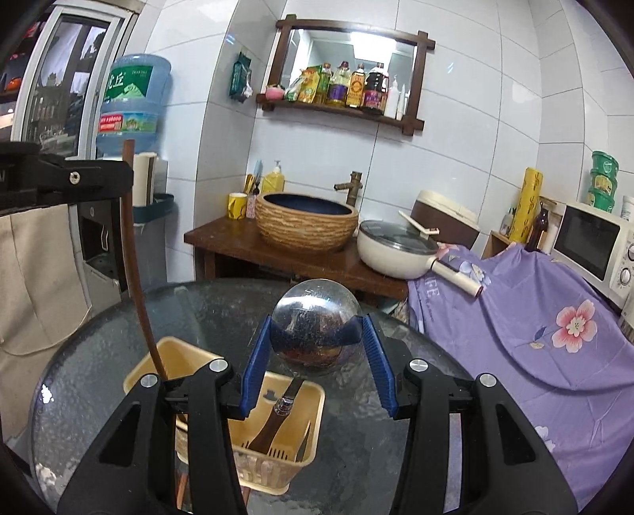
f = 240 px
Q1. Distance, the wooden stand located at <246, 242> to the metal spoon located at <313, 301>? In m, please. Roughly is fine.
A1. 0.75 metres

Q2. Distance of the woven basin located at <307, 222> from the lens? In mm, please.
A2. 731 millimetres

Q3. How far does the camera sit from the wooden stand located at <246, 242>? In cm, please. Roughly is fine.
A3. 82 centimetres

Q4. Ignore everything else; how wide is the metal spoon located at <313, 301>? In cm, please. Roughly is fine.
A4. 4 centimetres

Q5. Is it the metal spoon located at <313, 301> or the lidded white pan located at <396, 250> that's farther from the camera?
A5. the lidded white pan

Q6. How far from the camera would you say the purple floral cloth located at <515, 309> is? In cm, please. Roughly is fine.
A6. 58 centimetres

